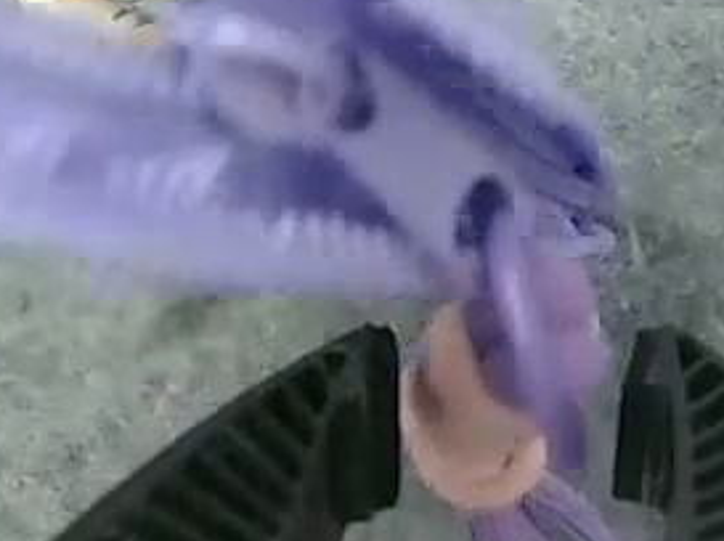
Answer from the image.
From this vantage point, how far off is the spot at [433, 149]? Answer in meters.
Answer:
0.126 m
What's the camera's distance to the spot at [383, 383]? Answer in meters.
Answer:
0.126 m
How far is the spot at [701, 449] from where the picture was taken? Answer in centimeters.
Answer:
10.7 cm
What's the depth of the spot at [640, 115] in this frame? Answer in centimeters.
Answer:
26.6 cm
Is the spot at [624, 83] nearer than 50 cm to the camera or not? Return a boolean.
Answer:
true
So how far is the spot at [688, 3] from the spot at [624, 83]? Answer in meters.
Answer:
0.029 m
